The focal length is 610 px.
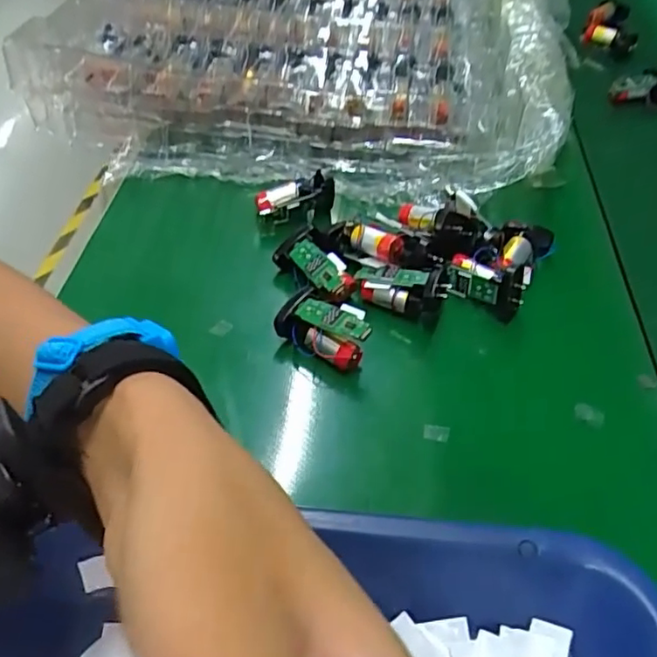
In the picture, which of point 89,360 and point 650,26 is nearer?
point 89,360

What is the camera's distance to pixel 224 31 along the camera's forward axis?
46.4 cm

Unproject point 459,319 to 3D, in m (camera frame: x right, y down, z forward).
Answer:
(0.076, -0.005, 0.354)

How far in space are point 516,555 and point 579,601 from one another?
0.093 ft

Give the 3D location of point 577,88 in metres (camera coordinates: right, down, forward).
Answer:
(0.201, -0.193, 0.493)

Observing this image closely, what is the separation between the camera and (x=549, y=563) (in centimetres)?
22.9

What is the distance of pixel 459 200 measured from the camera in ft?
1.24

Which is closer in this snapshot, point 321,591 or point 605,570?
point 321,591

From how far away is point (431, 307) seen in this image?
352mm

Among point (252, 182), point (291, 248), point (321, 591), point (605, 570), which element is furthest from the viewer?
point (252, 182)

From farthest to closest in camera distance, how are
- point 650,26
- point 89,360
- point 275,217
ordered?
point 650,26 → point 275,217 → point 89,360

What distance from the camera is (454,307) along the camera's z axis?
354 millimetres

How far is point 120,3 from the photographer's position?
0.42 m

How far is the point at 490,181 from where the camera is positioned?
402mm

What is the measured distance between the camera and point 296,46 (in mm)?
450

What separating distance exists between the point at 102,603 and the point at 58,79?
0.32 metres

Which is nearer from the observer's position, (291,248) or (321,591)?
(321,591)

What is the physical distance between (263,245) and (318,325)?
4.84 inches

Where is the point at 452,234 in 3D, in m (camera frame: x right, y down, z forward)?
(0.075, -0.056, 0.367)

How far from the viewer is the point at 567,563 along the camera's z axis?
0.23 m

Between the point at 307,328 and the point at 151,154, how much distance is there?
0.21 metres

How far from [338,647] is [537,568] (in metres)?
0.13

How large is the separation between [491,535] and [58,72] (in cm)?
36.9
